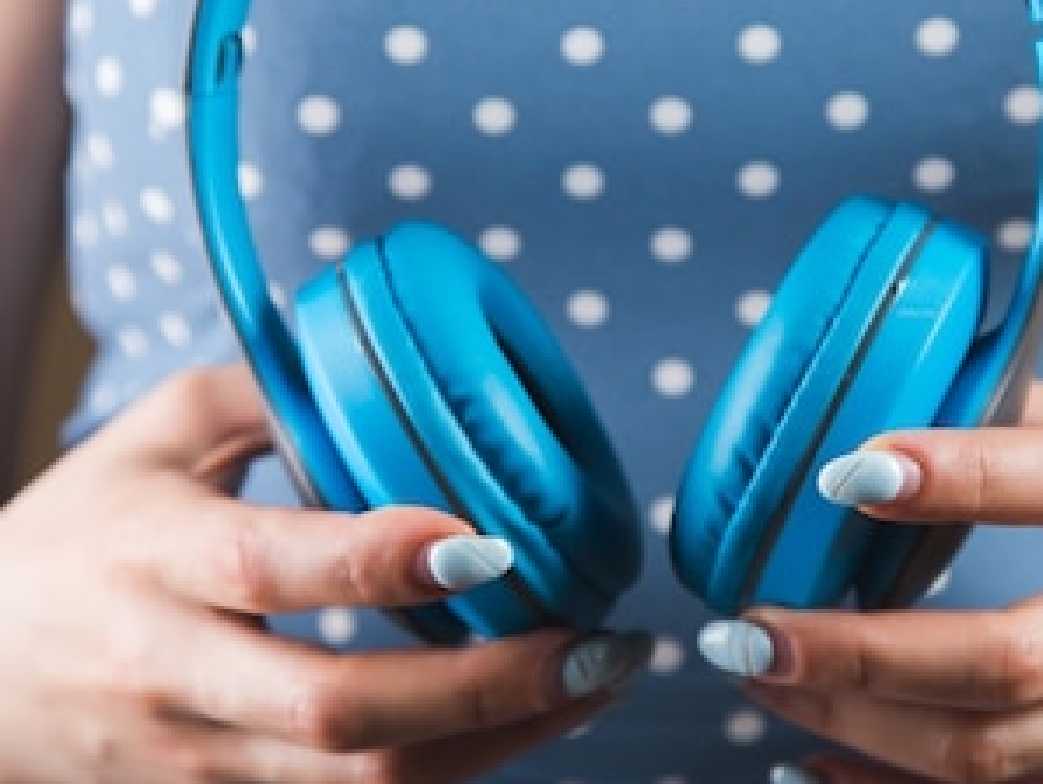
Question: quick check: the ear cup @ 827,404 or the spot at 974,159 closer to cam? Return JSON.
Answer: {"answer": "ear cup @ 827,404"}

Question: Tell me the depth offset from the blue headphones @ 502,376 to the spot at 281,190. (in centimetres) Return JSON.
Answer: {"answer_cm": 15.0}

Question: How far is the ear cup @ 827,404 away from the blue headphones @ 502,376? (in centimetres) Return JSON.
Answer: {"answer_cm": 6.1}

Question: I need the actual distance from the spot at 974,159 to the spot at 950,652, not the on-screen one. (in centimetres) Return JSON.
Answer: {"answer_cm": 16.4}

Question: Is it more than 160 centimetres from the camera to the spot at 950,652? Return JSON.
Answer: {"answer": false}

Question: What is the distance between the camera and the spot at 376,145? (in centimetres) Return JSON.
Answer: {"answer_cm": 87.1}

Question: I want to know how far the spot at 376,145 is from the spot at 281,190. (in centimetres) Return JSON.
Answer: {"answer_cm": 2.4}

